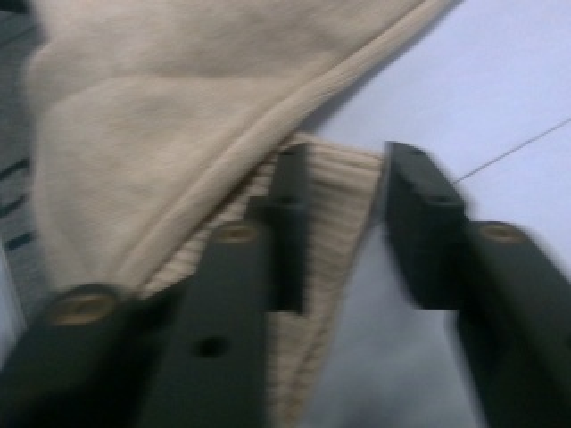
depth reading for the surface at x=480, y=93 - 11.7 cm.
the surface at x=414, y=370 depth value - 10.7 cm.
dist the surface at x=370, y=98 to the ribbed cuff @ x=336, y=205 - 4.1 cm.
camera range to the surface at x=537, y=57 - 11.5 cm.
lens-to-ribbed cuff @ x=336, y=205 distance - 10.7 cm.
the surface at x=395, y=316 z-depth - 11.1 cm.
